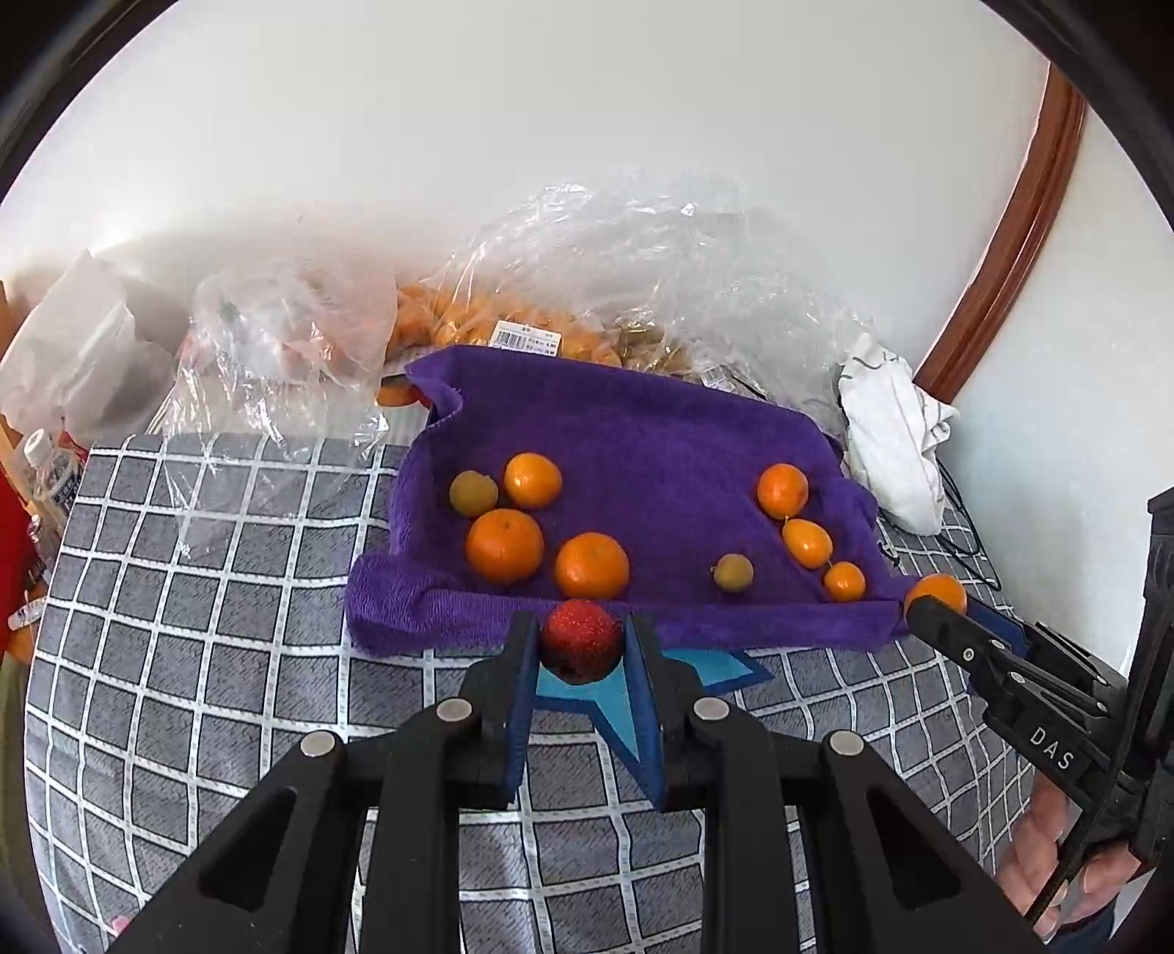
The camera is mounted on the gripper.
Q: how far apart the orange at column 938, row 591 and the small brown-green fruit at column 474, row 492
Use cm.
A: 24.3 centimeters
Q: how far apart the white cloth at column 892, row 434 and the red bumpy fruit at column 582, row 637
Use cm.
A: 42.0 centimeters
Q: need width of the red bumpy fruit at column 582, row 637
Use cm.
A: 2.3 centimeters
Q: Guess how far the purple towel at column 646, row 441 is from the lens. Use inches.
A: 13.6 inches
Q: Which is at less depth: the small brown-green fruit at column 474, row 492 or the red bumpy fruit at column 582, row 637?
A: the red bumpy fruit
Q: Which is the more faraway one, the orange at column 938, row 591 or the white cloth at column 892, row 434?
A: the white cloth
